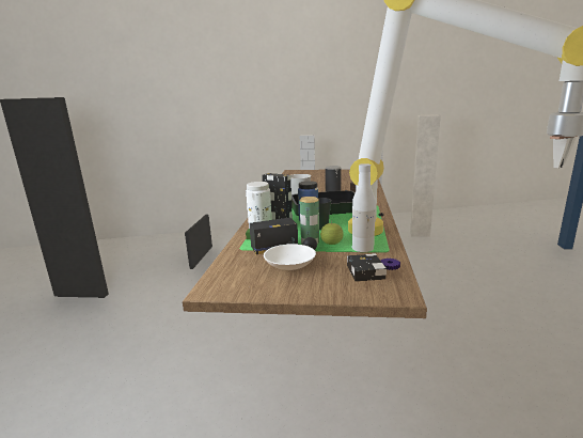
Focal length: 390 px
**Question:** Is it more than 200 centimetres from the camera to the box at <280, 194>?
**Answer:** No.

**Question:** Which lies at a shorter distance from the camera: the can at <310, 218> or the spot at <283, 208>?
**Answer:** The can at <310, 218>.

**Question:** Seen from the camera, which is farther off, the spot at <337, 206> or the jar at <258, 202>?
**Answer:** The spot at <337, 206>.

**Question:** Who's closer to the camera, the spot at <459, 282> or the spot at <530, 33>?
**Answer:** The spot at <530, 33>.

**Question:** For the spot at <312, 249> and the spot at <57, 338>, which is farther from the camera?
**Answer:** The spot at <57, 338>.

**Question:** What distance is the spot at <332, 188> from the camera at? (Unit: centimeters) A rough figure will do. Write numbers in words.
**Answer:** One hundred sixty centimetres.

